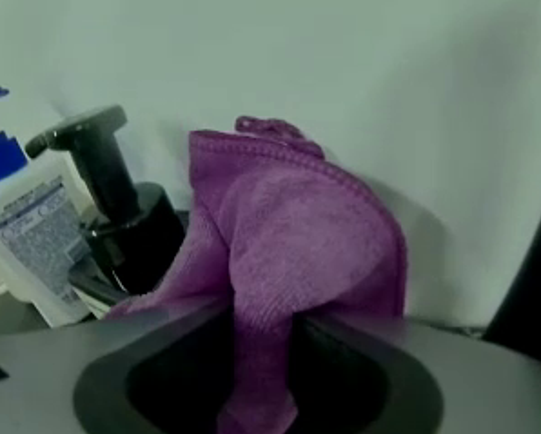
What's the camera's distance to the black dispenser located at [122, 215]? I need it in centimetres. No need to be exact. It's about 12 centimetres away.
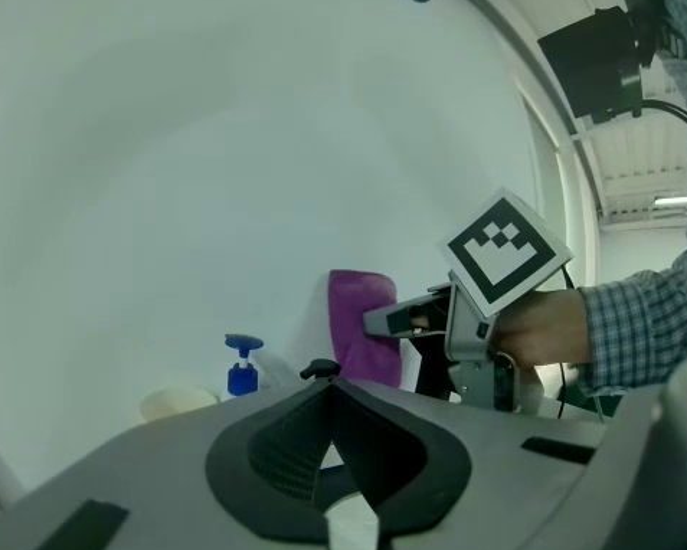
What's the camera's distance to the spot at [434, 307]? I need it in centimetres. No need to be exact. It's about 17 centimetres away.
